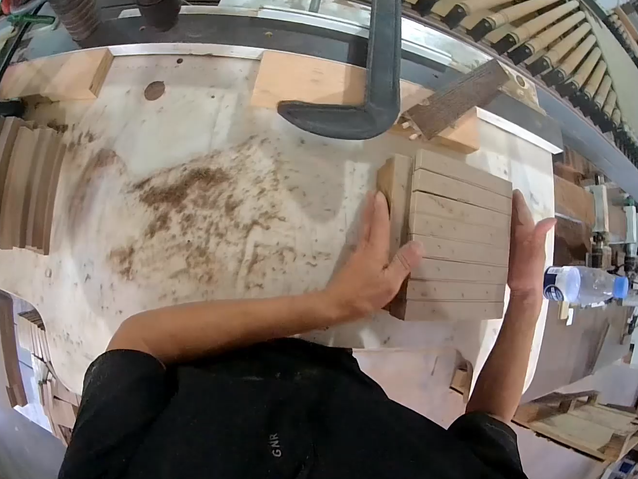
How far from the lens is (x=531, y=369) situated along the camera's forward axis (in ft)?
1.611

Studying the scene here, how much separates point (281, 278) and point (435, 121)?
0.315 meters

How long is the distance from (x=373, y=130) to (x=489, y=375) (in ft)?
1.325

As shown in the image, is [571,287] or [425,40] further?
[425,40]

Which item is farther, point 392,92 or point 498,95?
point 498,95

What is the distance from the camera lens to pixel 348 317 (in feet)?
1.020

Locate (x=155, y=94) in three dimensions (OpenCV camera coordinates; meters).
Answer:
(-0.252, -0.216, 0.364)

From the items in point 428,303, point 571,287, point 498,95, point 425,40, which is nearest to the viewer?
point 428,303

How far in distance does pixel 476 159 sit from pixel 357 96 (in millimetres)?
244

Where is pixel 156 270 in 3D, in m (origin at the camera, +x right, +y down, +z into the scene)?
(-0.220, 0.043, 0.358)

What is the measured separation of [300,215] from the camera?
1.308 feet

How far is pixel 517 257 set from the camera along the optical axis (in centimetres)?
37.7

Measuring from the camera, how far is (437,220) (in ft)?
1.156

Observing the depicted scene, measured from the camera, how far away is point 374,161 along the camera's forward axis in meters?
0.420

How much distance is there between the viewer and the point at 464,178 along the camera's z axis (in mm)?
363

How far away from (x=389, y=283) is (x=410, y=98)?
282mm

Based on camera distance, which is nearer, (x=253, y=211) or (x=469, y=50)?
(x=253, y=211)

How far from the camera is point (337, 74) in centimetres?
37.9

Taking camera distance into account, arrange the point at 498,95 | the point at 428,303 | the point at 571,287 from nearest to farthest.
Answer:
the point at 428,303 → the point at 571,287 → the point at 498,95

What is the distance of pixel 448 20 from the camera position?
29.77 inches

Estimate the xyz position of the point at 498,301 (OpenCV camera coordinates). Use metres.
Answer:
(0.261, 0.093, 0.371)

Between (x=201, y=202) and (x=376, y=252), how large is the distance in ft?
0.778

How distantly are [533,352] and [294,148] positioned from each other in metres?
0.633
